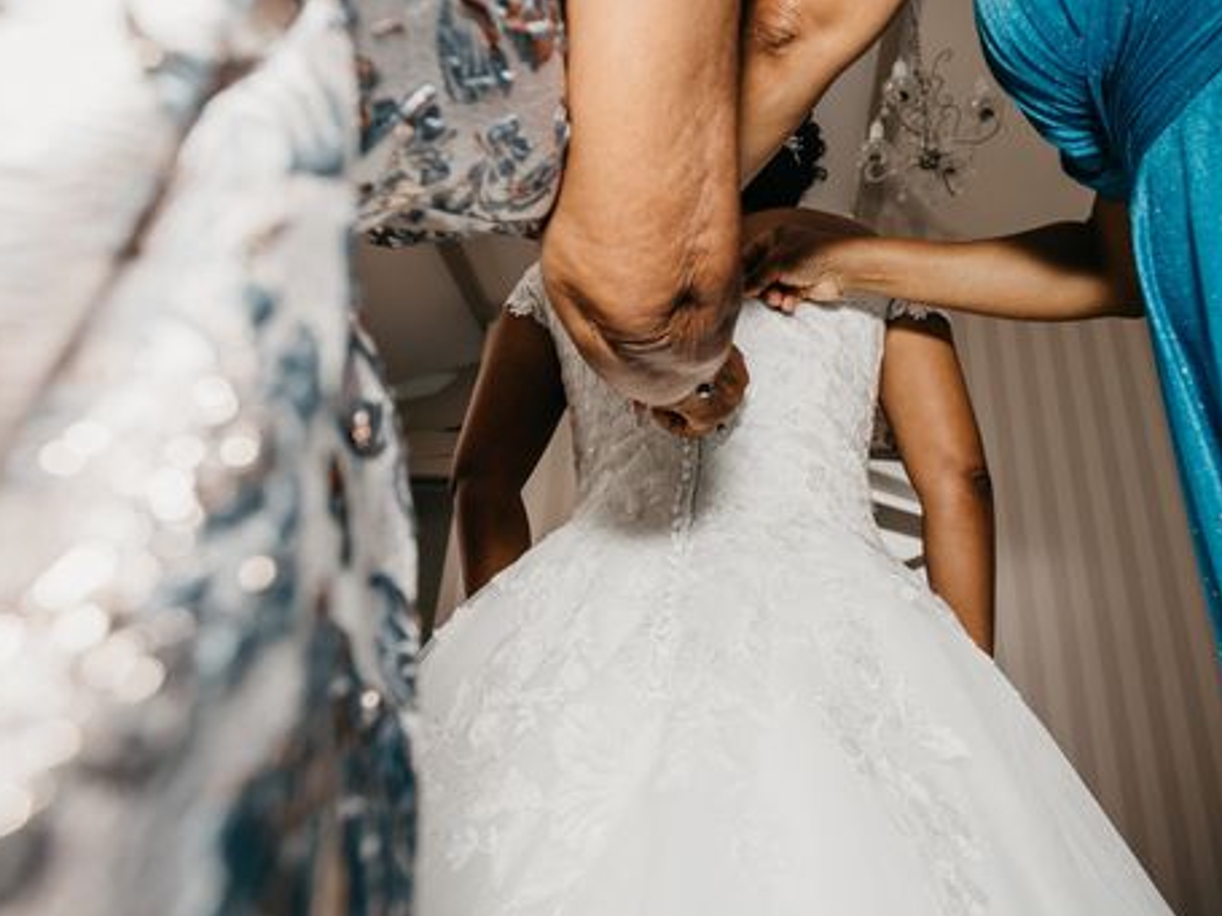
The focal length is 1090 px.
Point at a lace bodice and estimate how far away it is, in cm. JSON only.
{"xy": [756, 447], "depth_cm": 109.5}
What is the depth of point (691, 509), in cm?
103.5
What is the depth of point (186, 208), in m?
0.37
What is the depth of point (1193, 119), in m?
0.65
